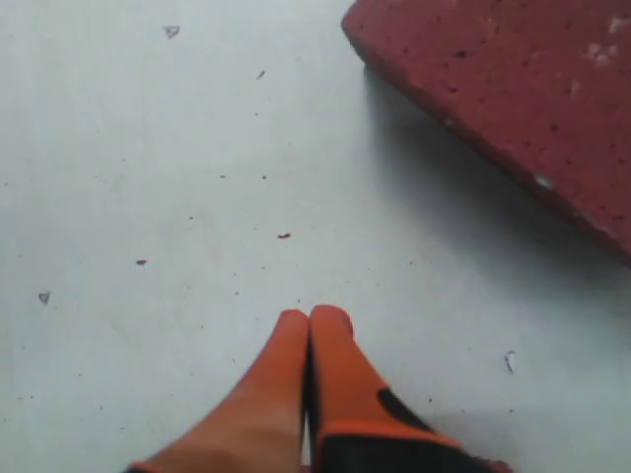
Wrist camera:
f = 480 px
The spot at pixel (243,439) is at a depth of 0.066 metres.
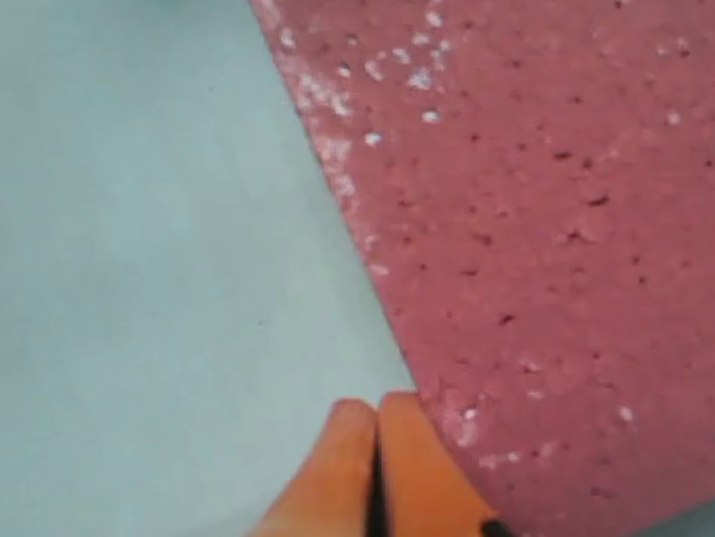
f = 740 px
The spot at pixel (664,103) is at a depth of 0.115 metres.
